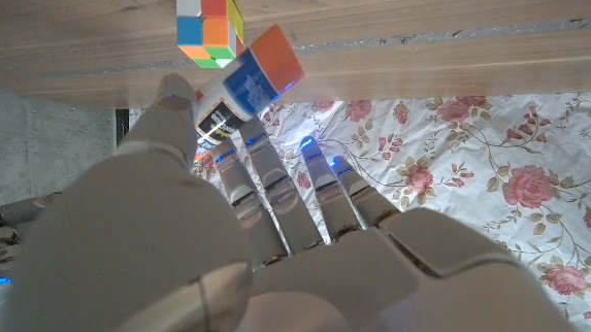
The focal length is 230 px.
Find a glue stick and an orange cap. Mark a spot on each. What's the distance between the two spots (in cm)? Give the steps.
Glue stick: pixel (250, 84), depth ~ 11.1 cm
Orange cap: pixel (272, 52), depth ~ 10.7 cm
Difference in the image plane ~ 1.7 cm
Depth difference = 11.1 - 10.7 = 0.4 cm
Straight-line distance = sqrt(difference in the image plane**2 + depth difference**2) = sqrt(1.7**2 + 0.4**2) = 1.7 cm
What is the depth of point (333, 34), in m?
0.282
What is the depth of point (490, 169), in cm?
47.2
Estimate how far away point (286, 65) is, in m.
0.110
